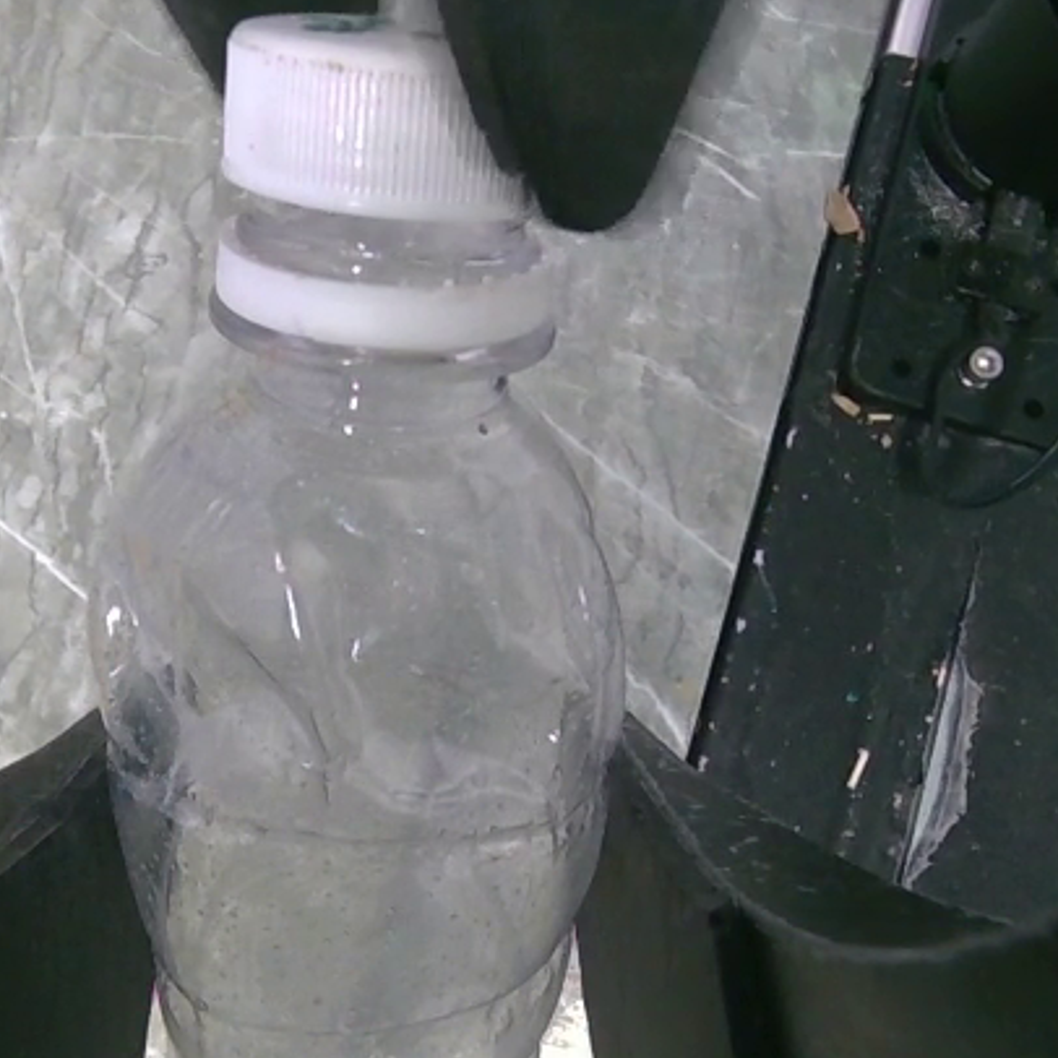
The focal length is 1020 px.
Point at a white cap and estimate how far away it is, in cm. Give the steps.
Pixel: (350, 118)
Edge pixels: (375, 19), (375, 217)
Apparent size = 217 - 19 = 198 px
Physical size ≈ 1.5 cm
Depth = focal length × physical size / apparent size = 1020 × 1.5 / 198 = 7.7 cm
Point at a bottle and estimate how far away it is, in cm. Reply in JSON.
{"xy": [360, 652], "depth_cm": 9.0}
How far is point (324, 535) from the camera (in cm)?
8.9
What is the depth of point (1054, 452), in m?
0.292
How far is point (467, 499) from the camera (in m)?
0.091
